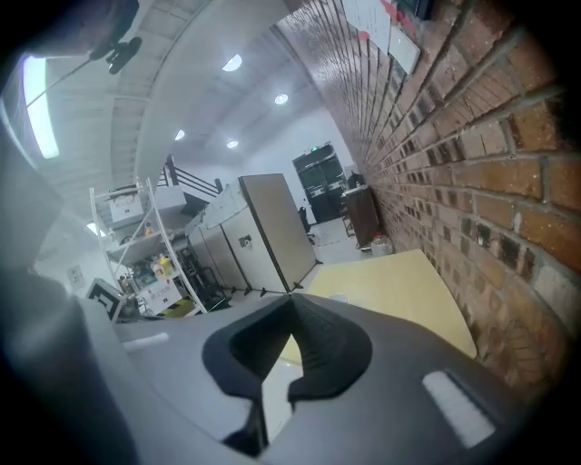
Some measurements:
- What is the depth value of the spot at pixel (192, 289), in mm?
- The camera is 1095mm from the spot at pixel (192, 289).
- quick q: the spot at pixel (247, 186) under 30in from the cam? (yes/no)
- No
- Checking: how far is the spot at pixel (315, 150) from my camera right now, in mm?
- Looks like 5286mm.
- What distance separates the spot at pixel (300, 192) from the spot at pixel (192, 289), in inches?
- That's roughly 217.8in.
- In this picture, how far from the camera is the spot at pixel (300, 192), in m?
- Close to 6.012m.
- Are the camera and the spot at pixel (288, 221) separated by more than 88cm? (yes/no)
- Yes
